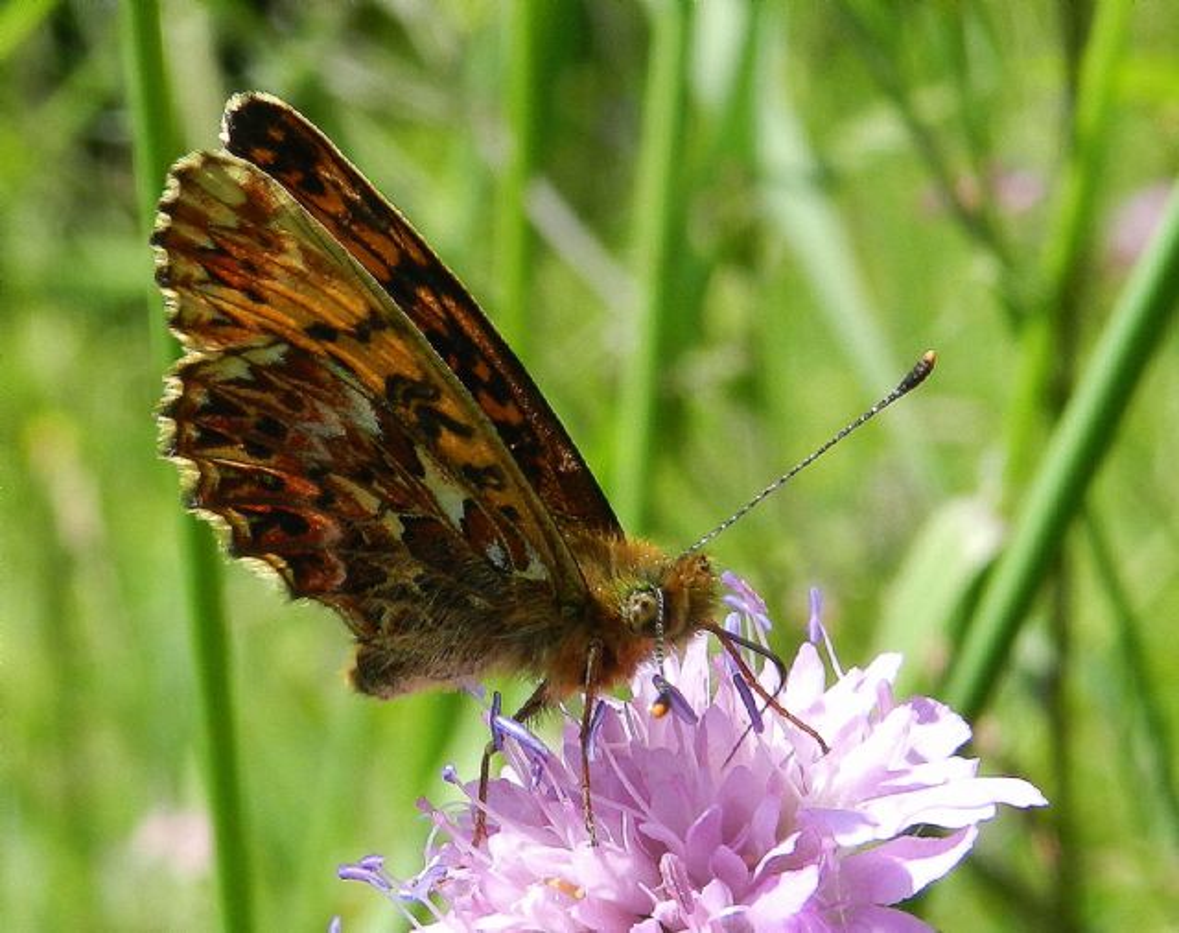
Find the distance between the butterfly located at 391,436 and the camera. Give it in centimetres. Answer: Approx. 9.3 cm.
